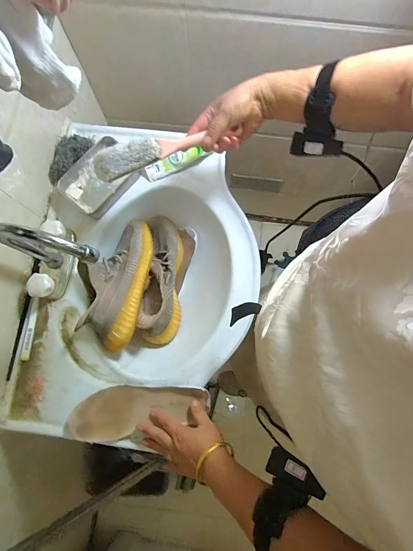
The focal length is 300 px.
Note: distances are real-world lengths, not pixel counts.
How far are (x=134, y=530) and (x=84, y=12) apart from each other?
1.516m

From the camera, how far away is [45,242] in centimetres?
36.5

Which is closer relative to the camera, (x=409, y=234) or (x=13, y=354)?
(x=409, y=234)

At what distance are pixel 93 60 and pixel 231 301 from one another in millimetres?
586

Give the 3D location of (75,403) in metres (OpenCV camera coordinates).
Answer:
(-0.231, 0.225, 0.533)

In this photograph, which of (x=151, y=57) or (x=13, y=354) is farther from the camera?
(x=151, y=57)

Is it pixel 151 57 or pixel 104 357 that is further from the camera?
pixel 151 57

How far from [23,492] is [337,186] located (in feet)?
3.872

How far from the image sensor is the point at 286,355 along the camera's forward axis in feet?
0.971

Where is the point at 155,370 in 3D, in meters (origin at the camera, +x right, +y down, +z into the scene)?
(-0.092, 0.172, 0.548)

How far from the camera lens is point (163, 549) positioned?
1064 millimetres

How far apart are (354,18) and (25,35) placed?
0.511 meters

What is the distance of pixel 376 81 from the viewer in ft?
1.129

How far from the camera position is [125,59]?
633 millimetres

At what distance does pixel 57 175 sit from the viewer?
0.591 metres

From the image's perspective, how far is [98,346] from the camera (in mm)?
550

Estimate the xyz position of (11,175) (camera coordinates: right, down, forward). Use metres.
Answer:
(-0.328, -0.167, 0.507)

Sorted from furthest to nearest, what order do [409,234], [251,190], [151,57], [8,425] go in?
[251,190] → [151,57] → [8,425] → [409,234]

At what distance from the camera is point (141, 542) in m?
1.072

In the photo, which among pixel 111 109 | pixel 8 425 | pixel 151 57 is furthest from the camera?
pixel 111 109

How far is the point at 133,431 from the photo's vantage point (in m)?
0.509

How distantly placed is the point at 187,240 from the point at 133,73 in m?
0.390

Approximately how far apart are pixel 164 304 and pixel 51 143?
393 millimetres
